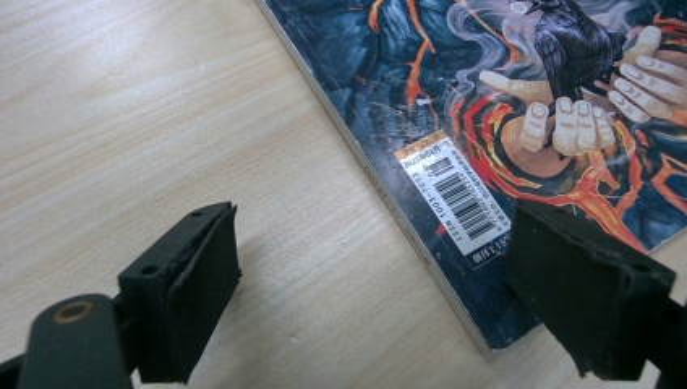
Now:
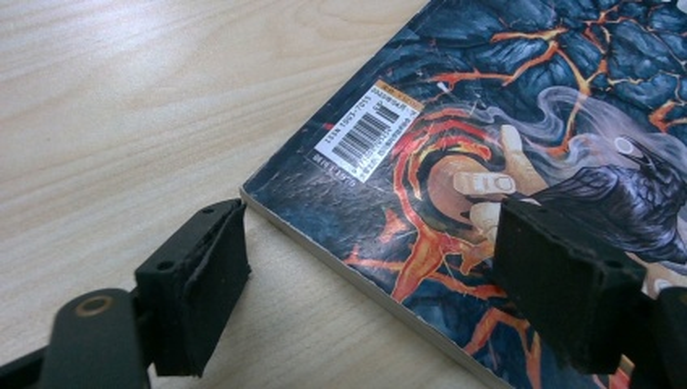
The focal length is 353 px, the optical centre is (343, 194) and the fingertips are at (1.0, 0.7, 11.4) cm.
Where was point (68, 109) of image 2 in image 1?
[29, 104]
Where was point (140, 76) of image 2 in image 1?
[95, 68]
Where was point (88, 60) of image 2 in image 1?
[46, 59]
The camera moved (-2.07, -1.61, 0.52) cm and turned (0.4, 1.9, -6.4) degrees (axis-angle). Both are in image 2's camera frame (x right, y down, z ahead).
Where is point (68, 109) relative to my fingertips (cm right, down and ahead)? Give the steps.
Same point in image 1: (29, 104)
Lens distortion: small
With the camera's turn undone = (29, 104) rotated by (-0.4, -1.9, 6.4) degrees = (20, 68)
Parallax in x = 20 - 68 = -48 px
Pixels from centre = 20 - 343 = -323 px
Depth = (focal length * move right - pixels from centre * move ahead) / parallax = (353 * (-2.07) - (-323) * 0.52) / (-48) = (-730.71 - (-167.96)) / (-48) = -562.75 / (-48) = 11.7 cm
Right of the camera = (x - centre x) * depth / focal length = (68 - 343) * 11.7 / 353 = -9.1 cm
Down from the camera = (y - centre y) * depth / focal length = (109 - 194) * 11.7 / 353 = -2.8 cm
Offset = (right, down, depth) - fingertips = (-9.1, -2.8, 11.7) - (1.0, 0.7, 11.4) = (-10.1, -3.5, 0.3) cm
Between the fingers? no
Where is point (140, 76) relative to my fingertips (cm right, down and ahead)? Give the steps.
Same point in image 1: (95, 68)
Lens distortion: small
With the camera's turn undone = (95, 68) rotated by (-0.4, -1.9, 6.4) degrees = (94, 40)
Parallax in x = 94 - 140 = -46 px
Pixels from centre = 94 - 343 = -249 px
Depth = (focal length * move right - pixels from centre * move ahead) / parallax = (353 * (-2.07) - (-249) * 0.52) / (-46) = (-730.71 - (-129.48)) / (-46) = -601.23 / (-46) = 13.1 cm
Right of the camera = (x - centre x) * depth / focal length = (140 - 343) * 13.1 / 353 = -7.5 cm
Down from the camera = (y - centre y) * depth / focal length = (76 - 194) * 13.1 / 353 = -4.4 cm
Offset = (right, down, depth) - fingertips = (-7.5, -4.4, 13.1) - (1.0, 0.7, 11.4) = (-8.5, -5.1, 1.7) cm
Between the fingers? no
